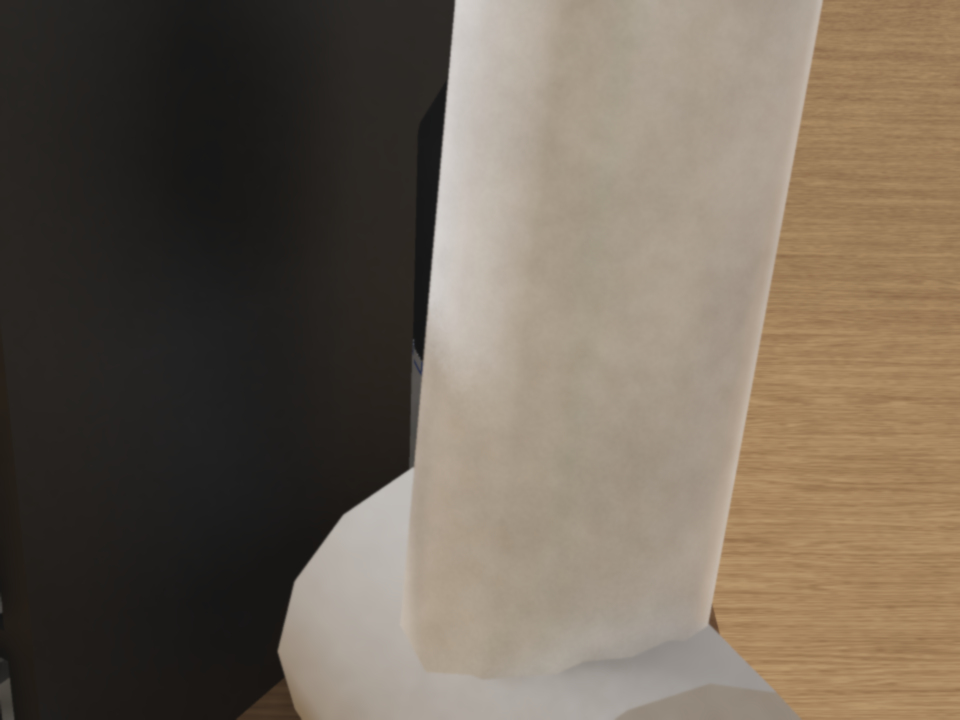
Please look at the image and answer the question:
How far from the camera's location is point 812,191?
113.92 inches

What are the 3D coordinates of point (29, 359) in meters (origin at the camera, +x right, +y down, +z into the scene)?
(-0.131, 0.000, 0.555)

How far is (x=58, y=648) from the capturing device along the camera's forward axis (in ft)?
2.000

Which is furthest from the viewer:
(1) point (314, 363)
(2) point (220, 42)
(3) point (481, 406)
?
(1) point (314, 363)

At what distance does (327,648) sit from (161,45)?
0.198 meters

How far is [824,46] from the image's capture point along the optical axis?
3.439 meters

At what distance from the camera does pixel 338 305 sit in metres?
0.692

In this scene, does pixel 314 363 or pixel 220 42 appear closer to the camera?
pixel 220 42

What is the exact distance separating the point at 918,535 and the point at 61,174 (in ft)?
5.580

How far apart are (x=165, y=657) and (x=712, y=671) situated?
0.292 m

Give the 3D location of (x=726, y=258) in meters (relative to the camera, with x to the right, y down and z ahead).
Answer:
(0.050, -0.020, 0.382)

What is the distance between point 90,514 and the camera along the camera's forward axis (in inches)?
23.72

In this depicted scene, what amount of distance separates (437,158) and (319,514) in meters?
0.179

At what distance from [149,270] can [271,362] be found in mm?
85

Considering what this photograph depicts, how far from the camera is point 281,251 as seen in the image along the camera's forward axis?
0.650m

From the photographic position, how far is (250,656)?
0.714m

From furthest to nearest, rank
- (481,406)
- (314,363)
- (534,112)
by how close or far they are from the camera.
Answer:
1. (314,363)
2. (481,406)
3. (534,112)

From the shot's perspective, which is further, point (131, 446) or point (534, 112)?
point (131, 446)

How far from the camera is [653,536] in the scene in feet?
1.340

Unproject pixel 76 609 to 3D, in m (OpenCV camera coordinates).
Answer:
(-0.130, 0.080, 0.611)

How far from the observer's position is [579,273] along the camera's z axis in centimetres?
37.6

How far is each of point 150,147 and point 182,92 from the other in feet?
0.066

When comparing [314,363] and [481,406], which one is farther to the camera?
[314,363]
